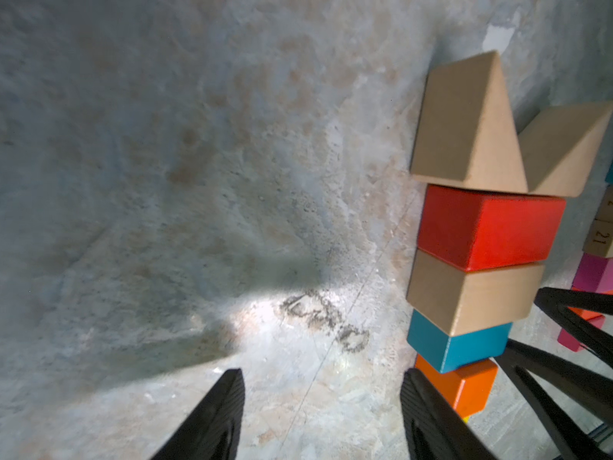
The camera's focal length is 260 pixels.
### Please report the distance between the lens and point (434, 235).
The camera is 11.3 cm from point (434, 235).

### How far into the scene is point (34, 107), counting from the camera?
Roughly 6.8 cm.

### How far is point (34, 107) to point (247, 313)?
Close to 8.2 cm.

